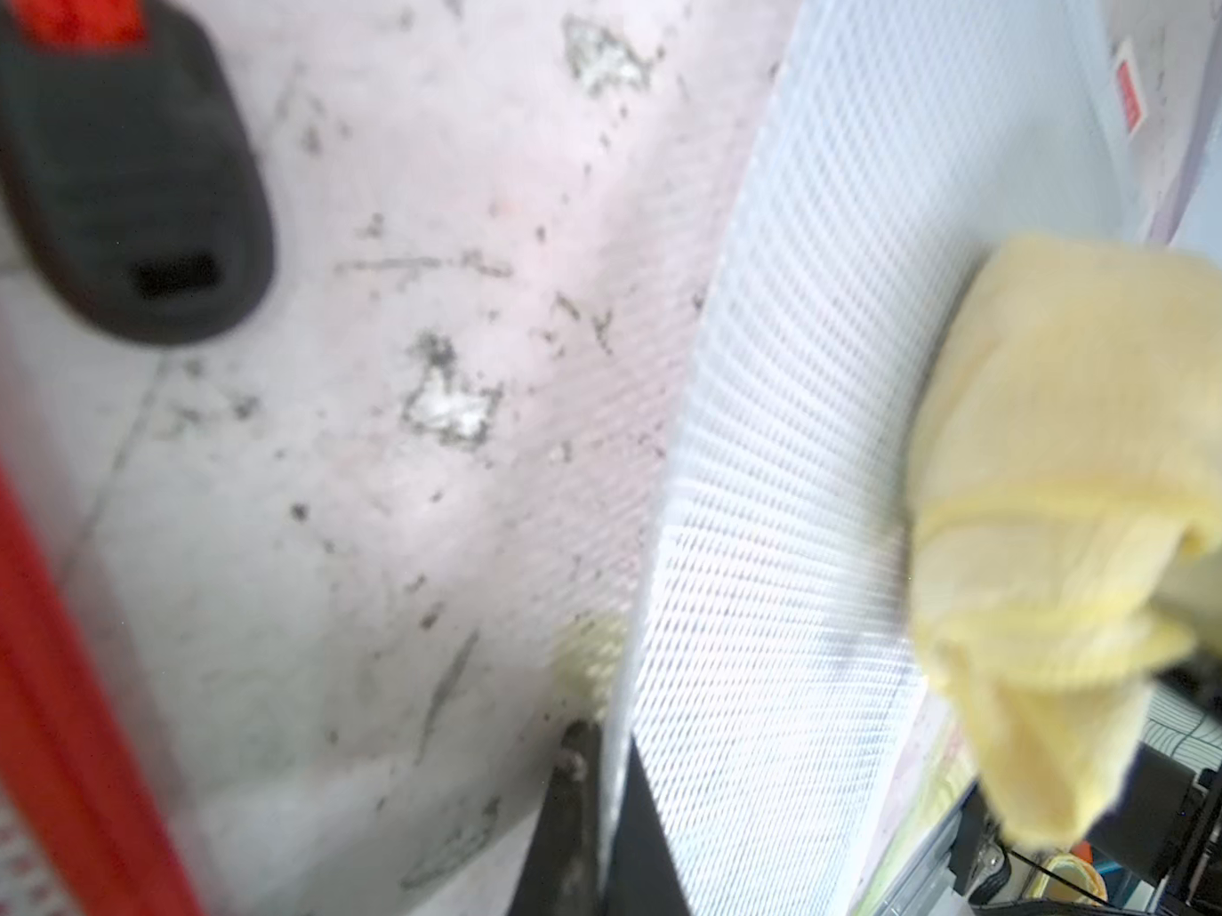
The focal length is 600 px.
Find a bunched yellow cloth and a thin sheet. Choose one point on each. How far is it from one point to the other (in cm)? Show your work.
Bunched yellow cloth: pixel (1067, 489), depth ≈ 10.1 cm
Thin sheet: pixel (818, 452), depth ≈ 10.7 cm
Difference across the image ≈ 4.0 cm
Depth difference = 10.7 - 10.1 = 0.6 cm
Distance = sqrt(difference across the image^2 + depth difference^2) = sqrt(4.0^2 + 0.6^2) = 4.0 cm
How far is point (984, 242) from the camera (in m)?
0.125
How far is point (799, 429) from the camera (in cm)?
10.1
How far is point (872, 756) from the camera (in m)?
0.175
